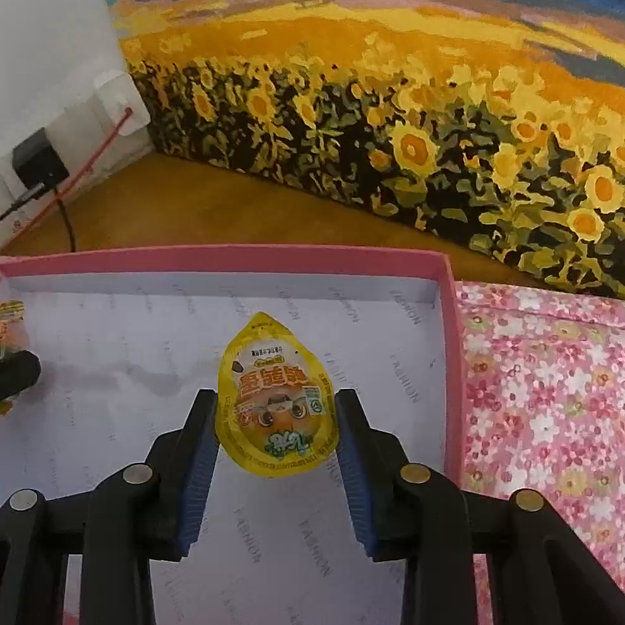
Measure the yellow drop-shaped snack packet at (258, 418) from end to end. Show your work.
Actual size: about 3.8 cm
Edge pixels: (226, 451), (317, 359)
Size in the image = sqrt((317 - 226)^2 + (451 - 359)^2) = 129 px
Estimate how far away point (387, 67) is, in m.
0.17
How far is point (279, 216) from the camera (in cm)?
26.6
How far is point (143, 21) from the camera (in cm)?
24.3
